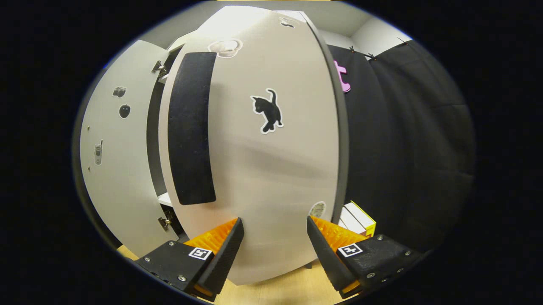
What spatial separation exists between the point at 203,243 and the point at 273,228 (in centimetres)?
10.4

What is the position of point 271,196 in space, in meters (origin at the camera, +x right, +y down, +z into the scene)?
(-0.001, 0.054, 0.152)

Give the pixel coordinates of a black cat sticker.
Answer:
(267, 111)

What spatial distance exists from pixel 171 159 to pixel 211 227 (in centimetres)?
9.9

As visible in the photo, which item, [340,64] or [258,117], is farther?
[340,64]

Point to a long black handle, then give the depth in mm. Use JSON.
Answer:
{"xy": [190, 127], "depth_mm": 102}

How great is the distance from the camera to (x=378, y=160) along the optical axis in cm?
58.6

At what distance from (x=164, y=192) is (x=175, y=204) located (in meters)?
0.39

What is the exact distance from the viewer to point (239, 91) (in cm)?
12.5

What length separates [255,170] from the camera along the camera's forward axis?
0.14 meters

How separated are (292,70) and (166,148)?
18.8 cm

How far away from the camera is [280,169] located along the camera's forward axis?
15.3 cm

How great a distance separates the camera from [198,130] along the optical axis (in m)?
0.11

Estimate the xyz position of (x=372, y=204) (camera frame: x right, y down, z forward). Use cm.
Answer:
(60.7, 33.3, 60.1)

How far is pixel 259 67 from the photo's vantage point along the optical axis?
12.9 cm

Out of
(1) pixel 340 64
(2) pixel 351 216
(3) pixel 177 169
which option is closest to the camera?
(3) pixel 177 169

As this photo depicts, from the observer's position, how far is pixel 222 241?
8.7cm

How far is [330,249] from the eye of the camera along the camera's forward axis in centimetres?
6.7

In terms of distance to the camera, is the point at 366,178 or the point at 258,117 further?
the point at 366,178
